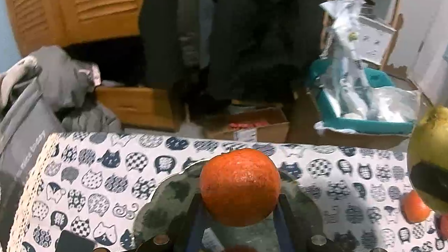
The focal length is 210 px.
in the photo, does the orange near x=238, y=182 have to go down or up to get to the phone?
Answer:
Down.
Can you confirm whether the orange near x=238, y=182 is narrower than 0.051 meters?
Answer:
Yes.
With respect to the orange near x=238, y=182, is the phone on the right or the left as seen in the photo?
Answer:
Left.
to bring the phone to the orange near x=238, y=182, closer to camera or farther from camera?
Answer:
Closer.
